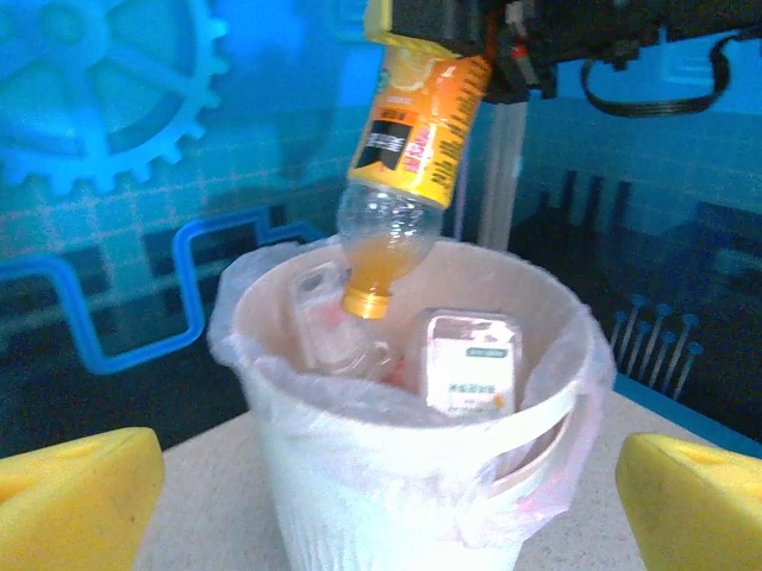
Question: What is the depth value of the bin seen at x=345, y=476, in centimetres? Use a full sentence.
Answer: The photo places the bin seen at x=345, y=476 at a depth of 25.3 cm.

Question: How far must the end effector move forward until its tips are level with the orange bottle seen at x=411, y=143, in centimetres? Use a full sentence.
Answer: The approach depth from the fingertips to the orange bottle seen at x=411, y=143 is about 20.0 cm.

Question: Relative to the claw's center line in the wrist camera, how far up or down is the orange bottle seen at x=411, y=143, in centimetres? Use a full sentence.
Answer: Relative to where the jaws point in the wrist view, the orange bottle seen at x=411, y=143 is 2.6 cm up.

